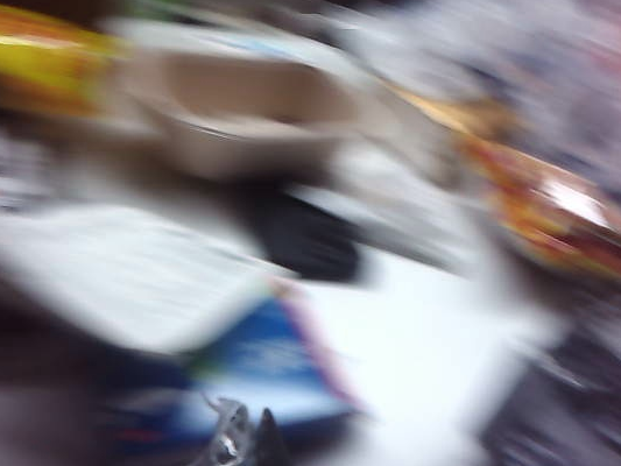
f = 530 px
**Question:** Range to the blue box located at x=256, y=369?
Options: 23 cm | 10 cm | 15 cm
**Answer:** 23 cm

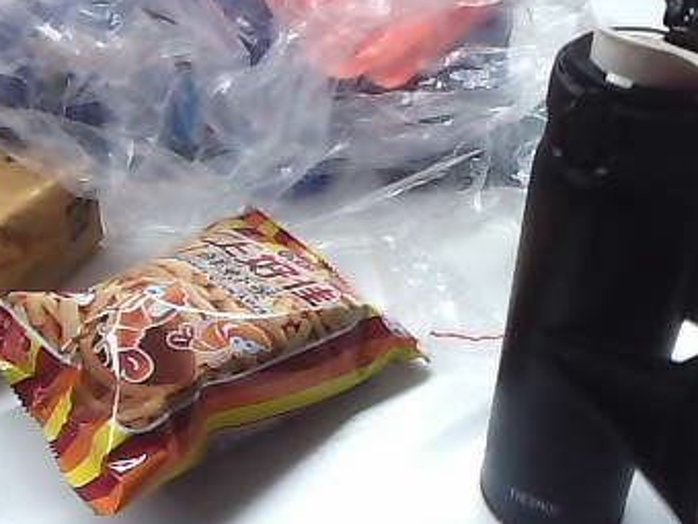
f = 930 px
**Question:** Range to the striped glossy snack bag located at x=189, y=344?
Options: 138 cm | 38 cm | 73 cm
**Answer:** 38 cm

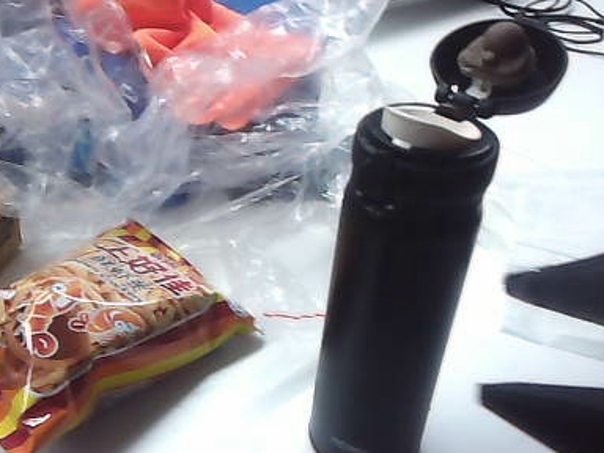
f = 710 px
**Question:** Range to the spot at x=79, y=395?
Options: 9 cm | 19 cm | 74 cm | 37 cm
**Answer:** 37 cm

